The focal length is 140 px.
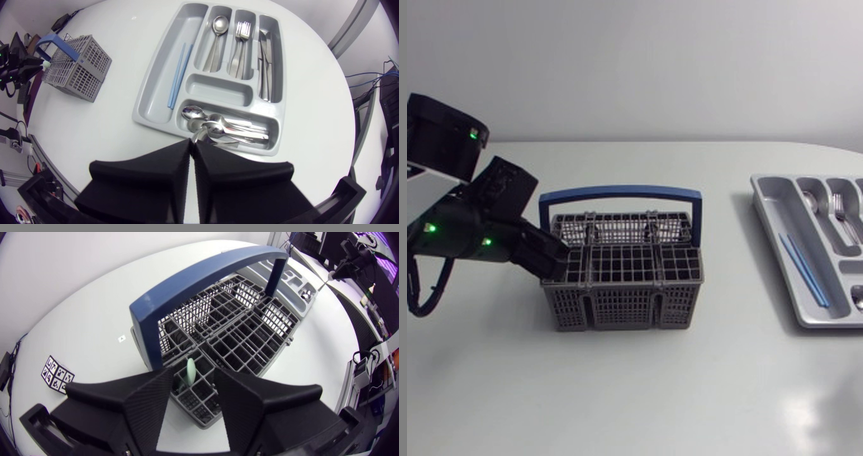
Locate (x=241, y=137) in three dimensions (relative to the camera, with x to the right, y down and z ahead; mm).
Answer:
(87, 61, 247)

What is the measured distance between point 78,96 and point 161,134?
24.4cm

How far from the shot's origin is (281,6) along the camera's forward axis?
1.281ft

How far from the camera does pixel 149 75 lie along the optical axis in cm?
27.8

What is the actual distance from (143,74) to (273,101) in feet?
1.008

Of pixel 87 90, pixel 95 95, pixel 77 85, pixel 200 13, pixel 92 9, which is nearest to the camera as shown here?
pixel 77 85

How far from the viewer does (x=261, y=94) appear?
0.275m

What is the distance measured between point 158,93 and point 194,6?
10.80 inches

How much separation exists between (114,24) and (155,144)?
495mm

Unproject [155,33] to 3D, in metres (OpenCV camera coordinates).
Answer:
(-0.115, -0.214, 0.378)

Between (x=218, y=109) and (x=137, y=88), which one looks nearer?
(x=218, y=109)

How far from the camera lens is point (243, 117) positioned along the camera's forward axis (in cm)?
25.5

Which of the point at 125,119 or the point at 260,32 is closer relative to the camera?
the point at 125,119

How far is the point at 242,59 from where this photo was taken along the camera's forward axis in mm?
312

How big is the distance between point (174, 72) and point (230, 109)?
157 mm

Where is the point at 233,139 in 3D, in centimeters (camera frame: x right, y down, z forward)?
(7.1, 6.4, 24.8)

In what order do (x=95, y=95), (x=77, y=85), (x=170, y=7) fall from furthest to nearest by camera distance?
(x=170, y=7) > (x=95, y=95) > (x=77, y=85)

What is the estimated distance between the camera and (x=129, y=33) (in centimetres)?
39.7

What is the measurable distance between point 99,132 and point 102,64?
187 mm

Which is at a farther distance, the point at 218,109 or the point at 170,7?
the point at 170,7

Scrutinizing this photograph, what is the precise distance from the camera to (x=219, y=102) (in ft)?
0.808

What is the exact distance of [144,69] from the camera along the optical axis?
1.102 ft

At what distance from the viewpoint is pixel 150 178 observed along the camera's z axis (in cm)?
3.8
